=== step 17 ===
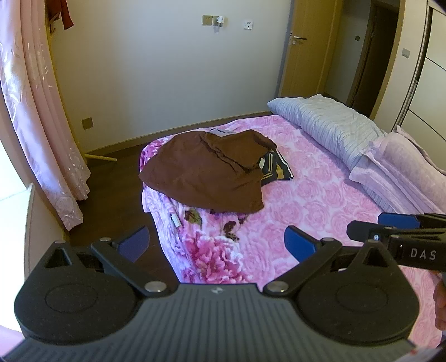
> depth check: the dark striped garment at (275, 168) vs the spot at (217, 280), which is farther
dark striped garment at (275, 168)
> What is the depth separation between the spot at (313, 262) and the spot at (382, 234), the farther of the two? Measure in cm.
5.8
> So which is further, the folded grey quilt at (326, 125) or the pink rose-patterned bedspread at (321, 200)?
folded grey quilt
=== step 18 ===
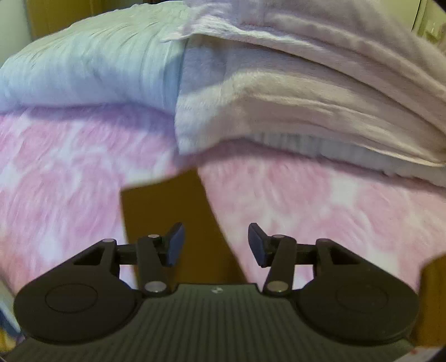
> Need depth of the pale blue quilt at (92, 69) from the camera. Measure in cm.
23.2
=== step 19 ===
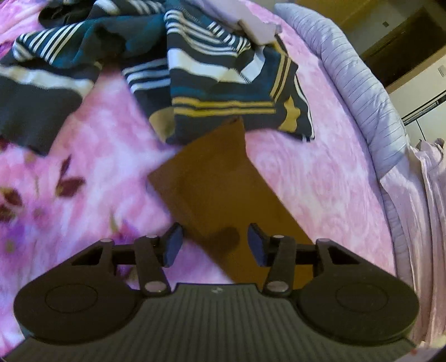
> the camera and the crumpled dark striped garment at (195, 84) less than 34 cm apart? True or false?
true
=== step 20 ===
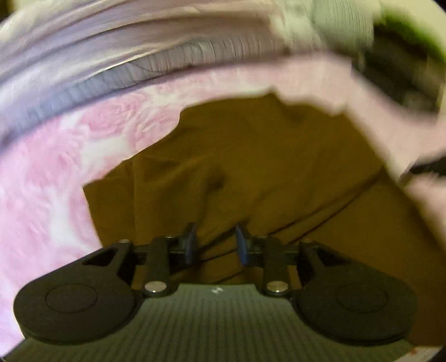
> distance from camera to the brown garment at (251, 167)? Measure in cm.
24.6
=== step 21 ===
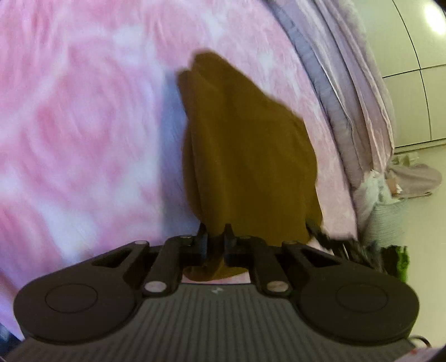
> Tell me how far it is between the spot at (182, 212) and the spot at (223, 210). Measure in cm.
4.1
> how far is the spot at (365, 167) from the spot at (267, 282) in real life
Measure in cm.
78.5
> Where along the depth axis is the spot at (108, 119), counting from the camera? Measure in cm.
13.9
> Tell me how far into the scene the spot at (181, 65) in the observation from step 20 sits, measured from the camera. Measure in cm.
39.5
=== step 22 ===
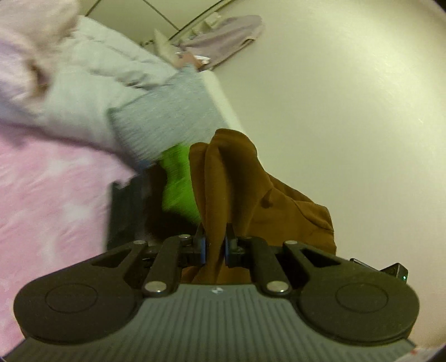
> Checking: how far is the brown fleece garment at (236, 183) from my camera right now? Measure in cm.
16.8
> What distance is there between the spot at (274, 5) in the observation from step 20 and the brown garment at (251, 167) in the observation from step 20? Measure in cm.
39.1
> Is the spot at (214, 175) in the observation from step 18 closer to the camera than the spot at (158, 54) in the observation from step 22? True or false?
true
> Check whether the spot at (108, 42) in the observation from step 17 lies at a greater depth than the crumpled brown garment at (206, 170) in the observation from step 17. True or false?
true
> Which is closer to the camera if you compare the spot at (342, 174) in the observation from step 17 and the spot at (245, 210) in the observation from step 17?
spot at (245, 210) in the observation from step 17
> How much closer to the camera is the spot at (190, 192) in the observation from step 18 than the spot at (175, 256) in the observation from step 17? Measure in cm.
41.4
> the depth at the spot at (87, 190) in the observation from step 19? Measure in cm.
12.6
